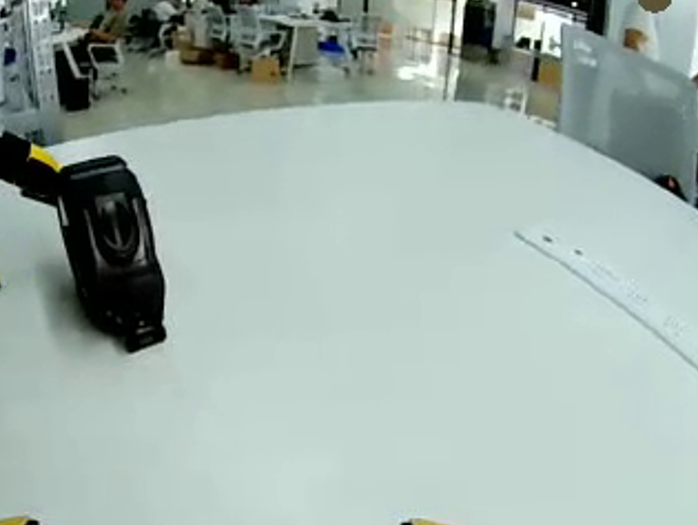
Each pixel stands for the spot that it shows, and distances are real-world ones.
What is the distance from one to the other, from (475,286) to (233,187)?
0.231 m

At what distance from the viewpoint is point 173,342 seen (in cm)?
23.9

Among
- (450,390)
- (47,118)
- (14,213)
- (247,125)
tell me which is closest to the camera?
(450,390)

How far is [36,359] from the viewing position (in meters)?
0.206

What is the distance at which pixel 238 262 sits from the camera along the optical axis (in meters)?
0.315

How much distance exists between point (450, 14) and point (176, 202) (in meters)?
5.895

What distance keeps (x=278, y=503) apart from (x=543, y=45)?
20.402ft

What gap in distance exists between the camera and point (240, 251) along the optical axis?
1.069 ft

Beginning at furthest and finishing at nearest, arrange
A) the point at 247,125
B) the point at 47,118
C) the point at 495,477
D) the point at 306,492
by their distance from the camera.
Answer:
the point at 47,118
the point at 247,125
the point at 495,477
the point at 306,492

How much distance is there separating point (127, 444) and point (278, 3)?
232.21 inches

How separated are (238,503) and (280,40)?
201.85 inches

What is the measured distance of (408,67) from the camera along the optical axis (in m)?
4.897

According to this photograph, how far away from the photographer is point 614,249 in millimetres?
445

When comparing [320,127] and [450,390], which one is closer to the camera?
[450,390]

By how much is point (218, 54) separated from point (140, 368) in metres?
5.229

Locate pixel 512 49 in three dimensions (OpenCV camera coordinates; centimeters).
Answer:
(214.9, -254.9, 511.6)

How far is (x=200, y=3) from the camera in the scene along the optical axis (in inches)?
188.38

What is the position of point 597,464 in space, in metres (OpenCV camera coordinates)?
(0.142, 0.101, 0.213)

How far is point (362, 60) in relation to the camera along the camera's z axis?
4.850m

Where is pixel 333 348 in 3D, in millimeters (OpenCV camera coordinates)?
(-8, 47, 256)

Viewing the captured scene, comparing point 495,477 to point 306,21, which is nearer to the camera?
point 495,477

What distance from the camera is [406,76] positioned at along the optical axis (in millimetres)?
4722

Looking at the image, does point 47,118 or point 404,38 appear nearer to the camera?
point 47,118
